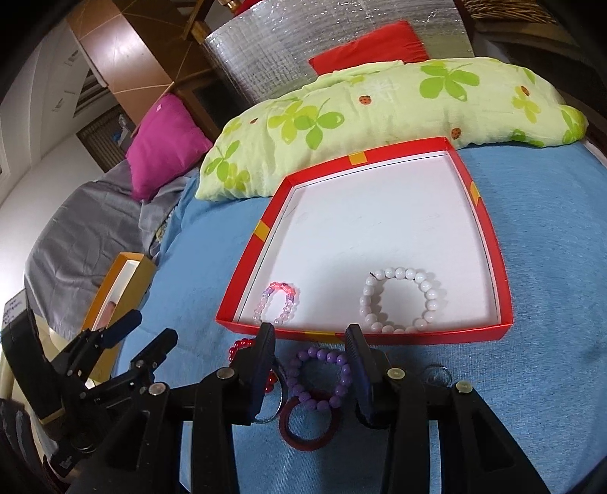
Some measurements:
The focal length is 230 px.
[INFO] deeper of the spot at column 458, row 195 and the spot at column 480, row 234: spot at column 458, row 195
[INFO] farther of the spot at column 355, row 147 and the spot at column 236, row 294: spot at column 355, row 147
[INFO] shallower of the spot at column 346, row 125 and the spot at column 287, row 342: spot at column 287, row 342
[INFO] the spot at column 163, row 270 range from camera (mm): 484
